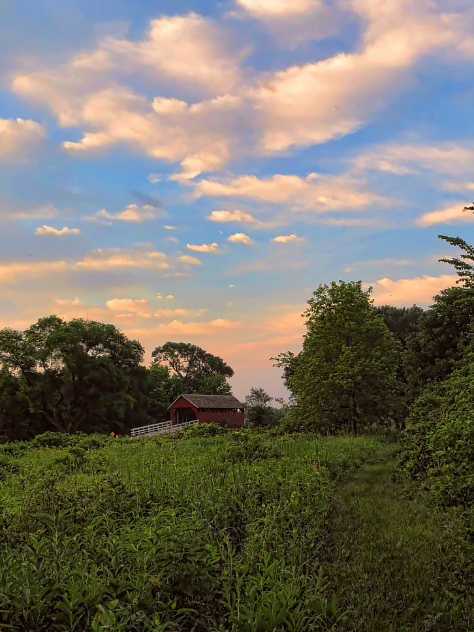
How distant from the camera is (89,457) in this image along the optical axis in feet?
48.6

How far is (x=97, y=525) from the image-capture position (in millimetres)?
6149

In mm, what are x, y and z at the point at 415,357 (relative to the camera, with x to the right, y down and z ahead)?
(10062, 2351, 28336)

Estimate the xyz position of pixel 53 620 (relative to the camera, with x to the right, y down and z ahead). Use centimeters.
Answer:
(-127, 211, 348)

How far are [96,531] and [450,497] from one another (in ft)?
13.6

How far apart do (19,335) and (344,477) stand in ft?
136

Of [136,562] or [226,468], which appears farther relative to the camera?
[226,468]

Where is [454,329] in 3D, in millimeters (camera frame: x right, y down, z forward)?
(11655, 730, 26919)

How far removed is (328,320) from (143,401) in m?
29.3

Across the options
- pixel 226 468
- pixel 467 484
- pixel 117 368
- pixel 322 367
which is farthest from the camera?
pixel 117 368

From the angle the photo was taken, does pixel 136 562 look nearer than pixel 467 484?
Yes

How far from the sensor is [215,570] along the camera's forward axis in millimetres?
4975

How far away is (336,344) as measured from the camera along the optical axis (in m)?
30.9

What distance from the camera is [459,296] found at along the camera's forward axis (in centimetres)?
2476

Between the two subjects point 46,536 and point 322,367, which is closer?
point 46,536

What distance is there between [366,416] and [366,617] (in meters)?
25.2

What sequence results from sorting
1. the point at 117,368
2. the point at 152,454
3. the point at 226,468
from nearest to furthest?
the point at 226,468
the point at 152,454
the point at 117,368

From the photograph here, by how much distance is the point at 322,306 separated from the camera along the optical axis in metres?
32.1

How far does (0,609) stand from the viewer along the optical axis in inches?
135

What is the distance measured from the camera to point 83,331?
50.0 metres

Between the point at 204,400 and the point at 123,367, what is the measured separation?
929 centimetres

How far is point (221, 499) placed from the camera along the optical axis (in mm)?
7322

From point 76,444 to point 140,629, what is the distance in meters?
20.9
